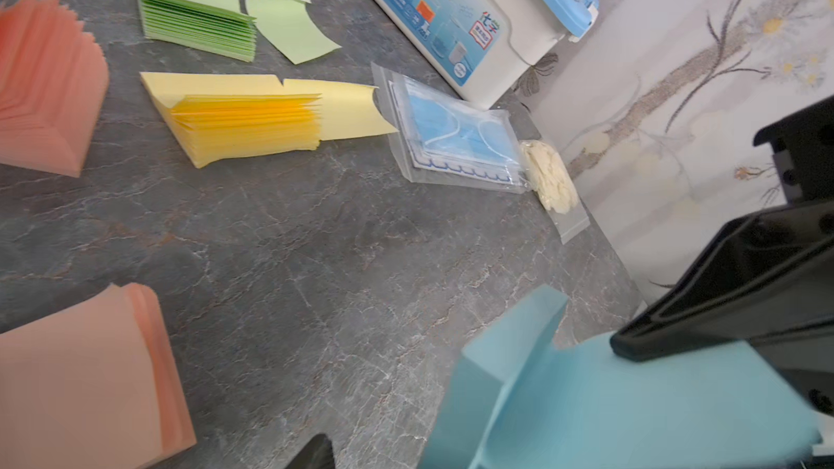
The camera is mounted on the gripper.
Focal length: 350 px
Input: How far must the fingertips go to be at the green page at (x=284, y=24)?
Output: Distance is 421 mm.
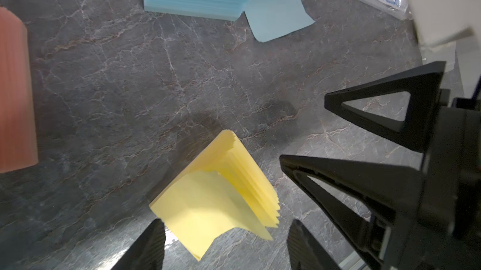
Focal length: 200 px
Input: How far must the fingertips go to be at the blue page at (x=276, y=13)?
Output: Distance is 184 mm.
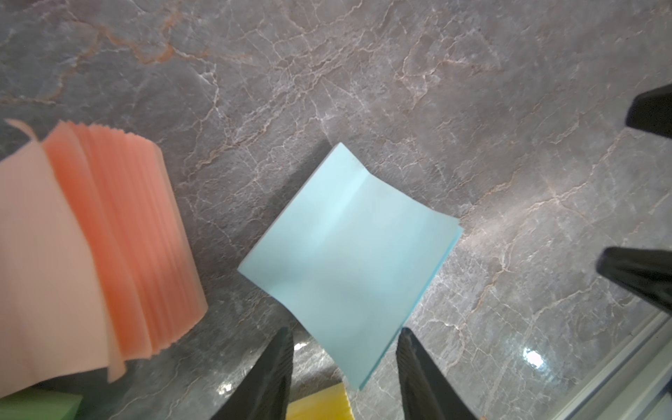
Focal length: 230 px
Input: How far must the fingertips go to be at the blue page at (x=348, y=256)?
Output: Distance is 37 mm.
